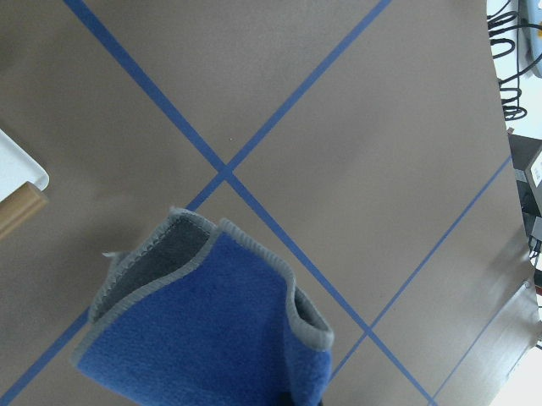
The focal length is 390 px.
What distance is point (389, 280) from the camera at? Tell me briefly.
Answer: Point (389, 280) is at a depth of 60.9 cm.
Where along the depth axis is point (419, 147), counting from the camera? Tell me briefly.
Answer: The camera is separated from point (419, 147) by 54.1 cm.
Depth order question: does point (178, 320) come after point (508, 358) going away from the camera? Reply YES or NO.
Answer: NO.
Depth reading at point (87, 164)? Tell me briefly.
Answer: The camera is separated from point (87, 164) by 30.9 cm.
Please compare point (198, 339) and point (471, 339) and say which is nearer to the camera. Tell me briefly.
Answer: In the depth comparison of point (198, 339) and point (471, 339), the closer one is point (198, 339).
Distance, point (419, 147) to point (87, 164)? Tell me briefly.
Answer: The segment joining point (419, 147) and point (87, 164) has a length of 42.1 cm.
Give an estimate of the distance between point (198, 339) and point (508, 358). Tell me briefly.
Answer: The real-world distance between point (198, 339) and point (508, 358) is approximately 117.9 cm.
